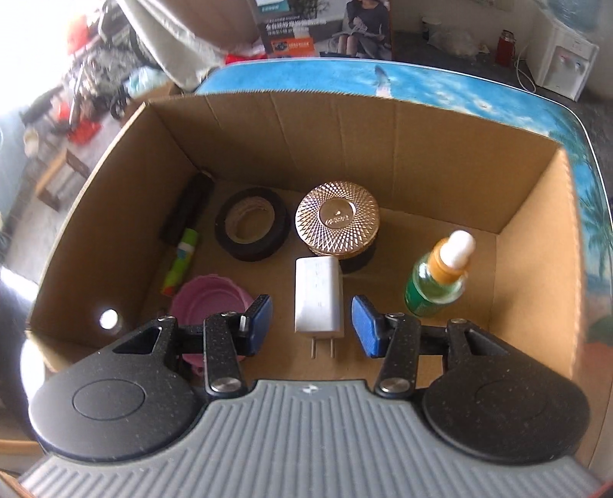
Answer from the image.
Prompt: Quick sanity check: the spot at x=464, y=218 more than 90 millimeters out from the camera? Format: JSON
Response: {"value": true}

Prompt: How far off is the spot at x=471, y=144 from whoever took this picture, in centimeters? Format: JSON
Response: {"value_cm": 14.5}

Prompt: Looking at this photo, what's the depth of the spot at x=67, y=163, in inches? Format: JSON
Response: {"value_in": 41.4}

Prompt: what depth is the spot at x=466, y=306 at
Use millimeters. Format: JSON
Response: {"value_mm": 194}

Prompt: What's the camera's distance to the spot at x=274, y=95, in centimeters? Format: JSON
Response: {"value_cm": 16.9}

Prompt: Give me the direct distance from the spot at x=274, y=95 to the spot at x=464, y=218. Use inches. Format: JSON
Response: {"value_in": 6.7}

